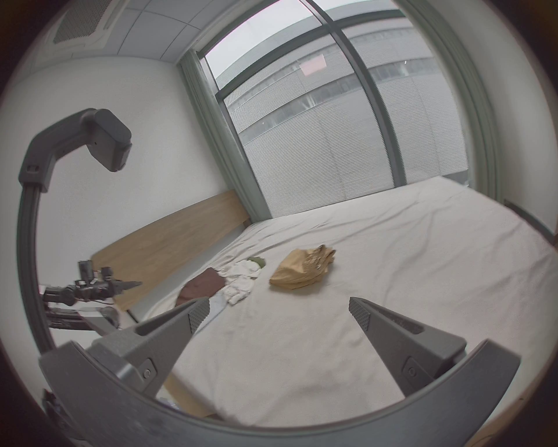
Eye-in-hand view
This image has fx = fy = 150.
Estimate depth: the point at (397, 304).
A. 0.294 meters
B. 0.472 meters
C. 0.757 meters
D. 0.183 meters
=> A
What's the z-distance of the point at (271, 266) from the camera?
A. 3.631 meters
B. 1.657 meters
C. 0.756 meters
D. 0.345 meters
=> C
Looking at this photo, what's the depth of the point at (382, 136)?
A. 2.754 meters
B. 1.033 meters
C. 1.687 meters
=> B
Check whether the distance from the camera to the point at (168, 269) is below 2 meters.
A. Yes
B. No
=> A
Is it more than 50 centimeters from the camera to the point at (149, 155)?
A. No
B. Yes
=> B
